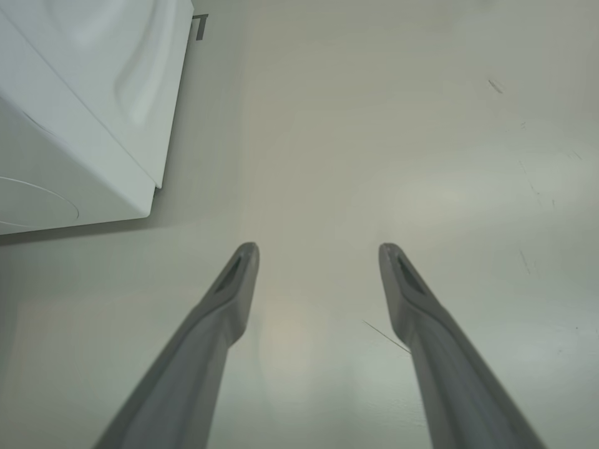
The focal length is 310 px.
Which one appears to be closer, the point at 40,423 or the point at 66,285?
the point at 40,423

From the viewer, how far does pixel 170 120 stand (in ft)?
1.490

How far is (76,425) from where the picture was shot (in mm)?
289

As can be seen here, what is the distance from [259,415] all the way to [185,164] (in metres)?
0.342

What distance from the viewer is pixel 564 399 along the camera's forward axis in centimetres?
25.4

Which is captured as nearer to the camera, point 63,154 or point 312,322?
point 63,154

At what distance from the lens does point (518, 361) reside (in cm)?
27.5

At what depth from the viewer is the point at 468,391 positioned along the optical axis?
0.191ft

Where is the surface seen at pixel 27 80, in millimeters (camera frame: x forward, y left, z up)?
(224, 196, 104)

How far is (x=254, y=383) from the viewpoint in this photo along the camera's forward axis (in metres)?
0.293

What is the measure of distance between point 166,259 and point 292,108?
0.948 ft

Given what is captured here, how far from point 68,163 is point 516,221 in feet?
1.506

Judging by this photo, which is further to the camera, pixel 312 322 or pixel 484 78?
pixel 484 78

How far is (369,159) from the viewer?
1.368 feet

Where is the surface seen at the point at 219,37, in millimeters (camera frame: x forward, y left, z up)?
(608, 152, 356)

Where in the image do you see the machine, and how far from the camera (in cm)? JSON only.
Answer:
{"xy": [31, 112], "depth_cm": 22.5}

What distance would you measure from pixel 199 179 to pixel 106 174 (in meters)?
0.141

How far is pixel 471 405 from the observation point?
55mm
